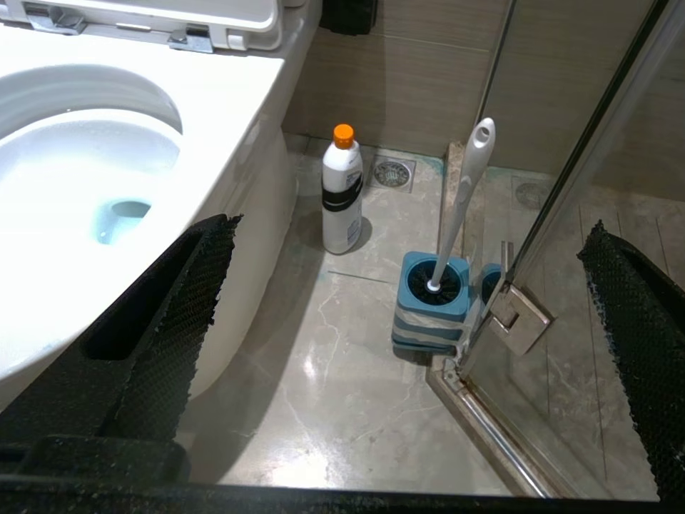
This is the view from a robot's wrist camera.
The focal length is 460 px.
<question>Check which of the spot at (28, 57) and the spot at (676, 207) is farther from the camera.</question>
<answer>spot at (28, 57)</answer>
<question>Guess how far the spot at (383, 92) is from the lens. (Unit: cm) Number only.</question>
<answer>95.0</answer>
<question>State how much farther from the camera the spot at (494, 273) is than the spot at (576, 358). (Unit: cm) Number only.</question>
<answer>8.0</answer>
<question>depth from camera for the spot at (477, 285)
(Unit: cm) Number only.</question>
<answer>59.5</answer>
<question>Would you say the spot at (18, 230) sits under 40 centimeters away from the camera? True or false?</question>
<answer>false</answer>
